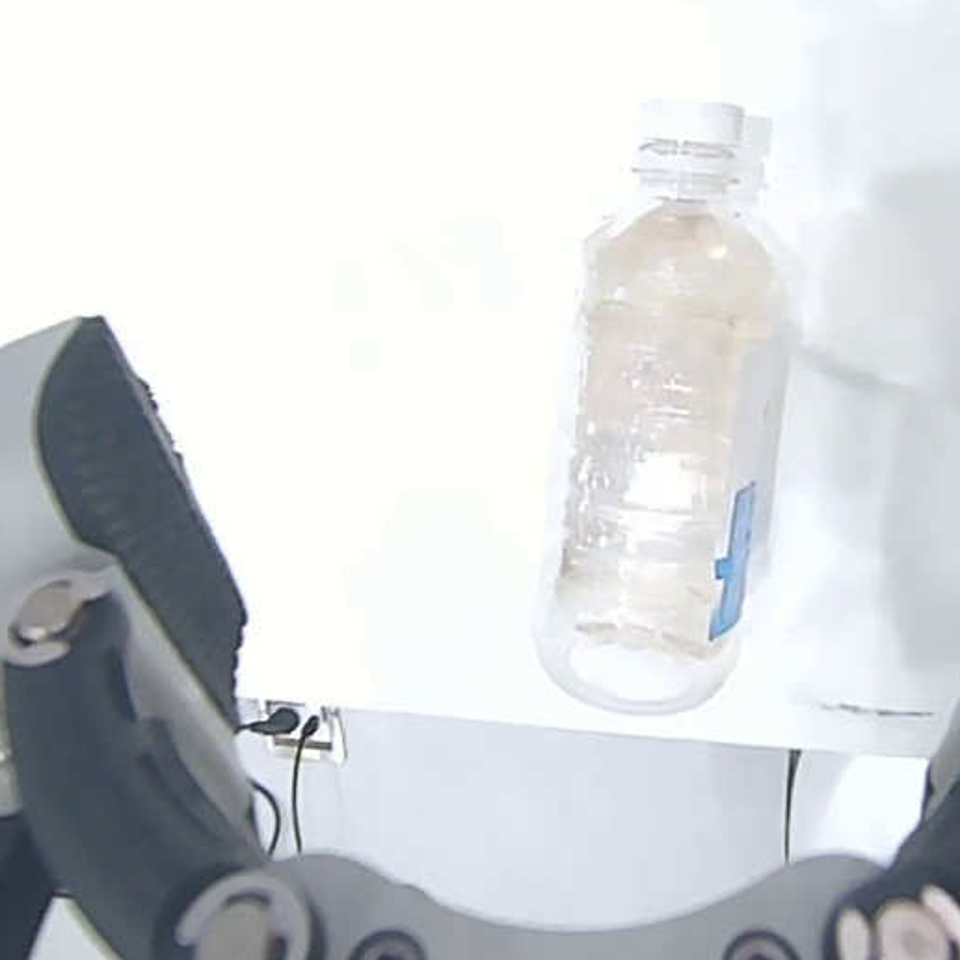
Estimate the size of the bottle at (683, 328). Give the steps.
Real size: about 18.1 cm
Endpoints: (634, 712), (713, 105)
Apparent size = sqrt((713 - 634)^2 + (712 - 105)^2) = 612 px
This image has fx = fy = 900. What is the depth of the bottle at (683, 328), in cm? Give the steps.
Depth = focal length * real size / apparent size = 900 * 18.1 / 612 = 26.6 cm
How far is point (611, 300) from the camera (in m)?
0.280
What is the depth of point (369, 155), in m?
0.317
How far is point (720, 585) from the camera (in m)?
0.263
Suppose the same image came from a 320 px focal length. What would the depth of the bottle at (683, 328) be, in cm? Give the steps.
Depth = focal length * real size / apparent size = 320 * 18.1 / 612 = 9.5 cm
